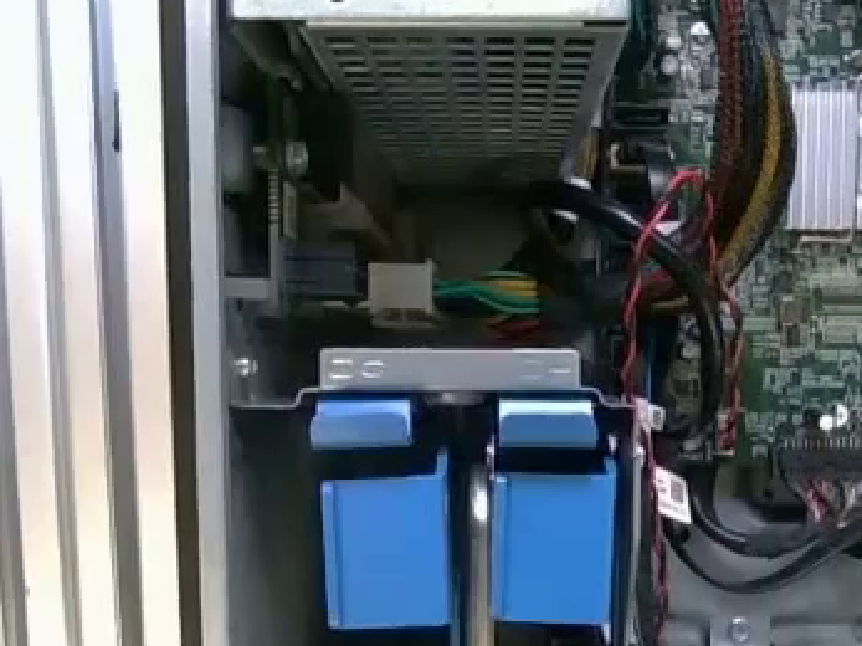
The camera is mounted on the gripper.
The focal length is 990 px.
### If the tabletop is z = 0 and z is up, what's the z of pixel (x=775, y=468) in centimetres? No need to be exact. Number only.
2

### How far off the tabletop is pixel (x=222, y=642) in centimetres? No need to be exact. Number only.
17

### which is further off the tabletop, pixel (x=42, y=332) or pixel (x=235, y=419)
pixel (x=235, y=419)

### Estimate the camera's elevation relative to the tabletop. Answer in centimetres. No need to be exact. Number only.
32

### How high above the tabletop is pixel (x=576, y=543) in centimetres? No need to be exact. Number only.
15

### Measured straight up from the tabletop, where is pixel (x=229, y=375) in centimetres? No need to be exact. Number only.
16

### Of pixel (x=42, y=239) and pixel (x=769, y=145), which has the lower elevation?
pixel (x=42, y=239)

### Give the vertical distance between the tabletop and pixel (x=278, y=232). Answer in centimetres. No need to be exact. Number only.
14

